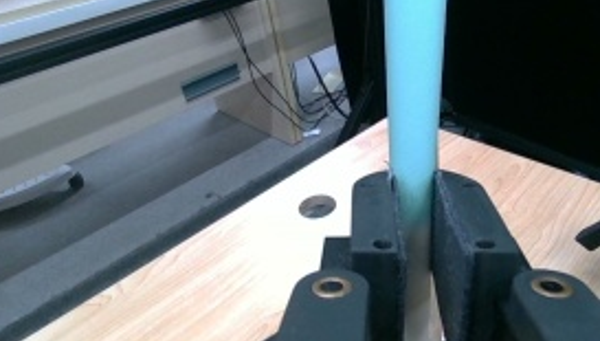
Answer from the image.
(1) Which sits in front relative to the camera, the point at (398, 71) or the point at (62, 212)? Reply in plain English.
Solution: Comparing how far the point at (398, 71) and the point at (62, 212) are from the camera, the nearer is the point at (398, 71).
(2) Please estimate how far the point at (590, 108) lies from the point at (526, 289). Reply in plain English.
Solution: The straight-line distance between the point at (590, 108) and the point at (526, 289) is 1.14 m.
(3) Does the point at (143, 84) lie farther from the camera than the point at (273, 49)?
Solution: no
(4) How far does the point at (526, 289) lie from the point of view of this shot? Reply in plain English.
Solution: The z-distance from the camera to the point at (526, 289) is 0.07 m.
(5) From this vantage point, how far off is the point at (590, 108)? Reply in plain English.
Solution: The range from the camera to the point at (590, 108) is 1.00 m.
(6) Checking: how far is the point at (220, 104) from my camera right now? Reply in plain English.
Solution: The distance from the camera to the point at (220, 104) is 2.27 m.
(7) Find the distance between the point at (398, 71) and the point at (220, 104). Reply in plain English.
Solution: Going straight from the point at (398, 71) to the point at (220, 104) covers 2.23 m.
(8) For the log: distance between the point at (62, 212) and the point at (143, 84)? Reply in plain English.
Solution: The straight-line distance between the point at (62, 212) and the point at (143, 84) is 0.64 m.
